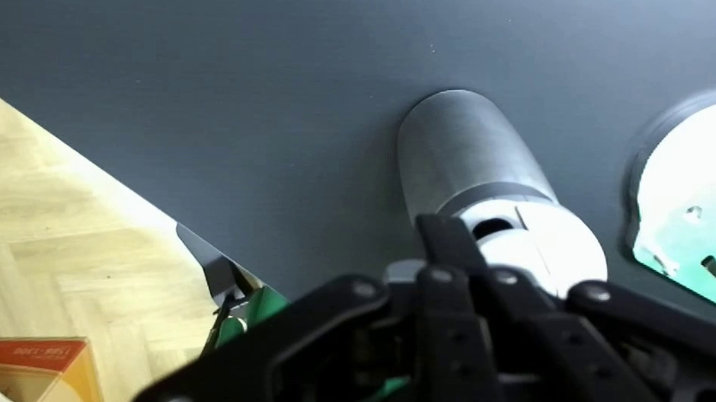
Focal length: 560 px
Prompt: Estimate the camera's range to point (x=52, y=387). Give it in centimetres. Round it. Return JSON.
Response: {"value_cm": 135}

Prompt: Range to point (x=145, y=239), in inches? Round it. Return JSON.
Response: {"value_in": 54}

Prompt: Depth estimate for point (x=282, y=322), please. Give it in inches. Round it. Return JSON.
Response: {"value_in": 4}

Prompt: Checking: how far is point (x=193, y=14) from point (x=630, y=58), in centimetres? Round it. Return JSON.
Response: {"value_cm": 36}

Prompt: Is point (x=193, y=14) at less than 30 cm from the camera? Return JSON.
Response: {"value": false}

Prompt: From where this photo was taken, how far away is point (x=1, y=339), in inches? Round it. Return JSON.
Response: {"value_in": 60}

